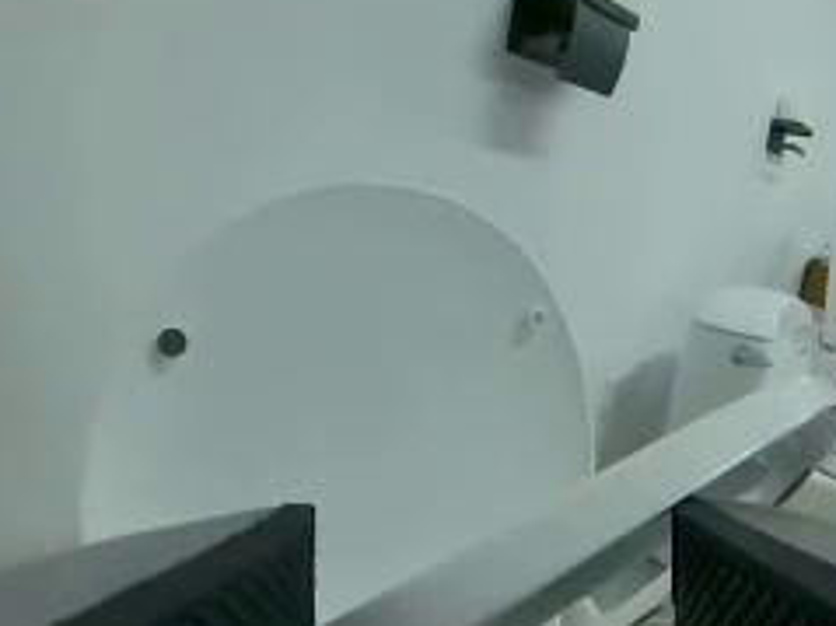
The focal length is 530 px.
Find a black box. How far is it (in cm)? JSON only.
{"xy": [575, 29], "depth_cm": 65.8}
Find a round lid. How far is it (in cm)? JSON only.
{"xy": [358, 358], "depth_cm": 32.7}
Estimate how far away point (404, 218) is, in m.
0.34
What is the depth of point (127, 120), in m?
0.43
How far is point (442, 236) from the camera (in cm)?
35.6
